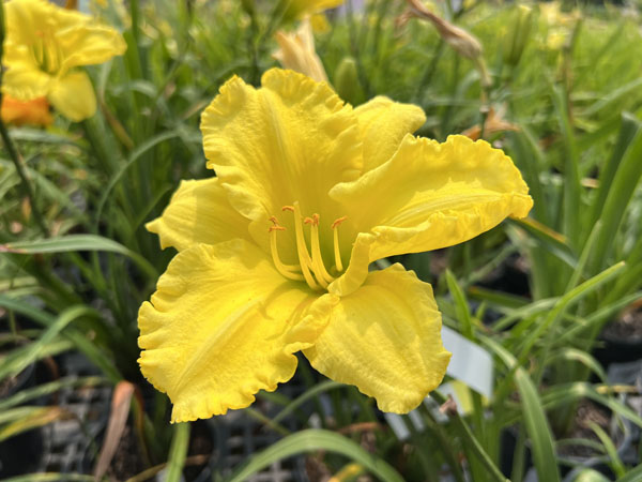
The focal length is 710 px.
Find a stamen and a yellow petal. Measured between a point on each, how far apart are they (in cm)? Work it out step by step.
Stamen: pixel (302, 246), depth ≈ 23.2 cm
Yellow petal: pixel (428, 199), depth ≈ 22.8 cm
Offset in the image plane ≈ 4.3 cm
Depth offset = 23.2 − 22.8 = 0.4 cm
Straight-line distance = √(offset in the image plane² + depth offset²) = √(4.3² + 0.4²) = 4.3 cm
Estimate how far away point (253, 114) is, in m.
0.25
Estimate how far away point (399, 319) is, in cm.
21.3
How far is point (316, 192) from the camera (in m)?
0.25
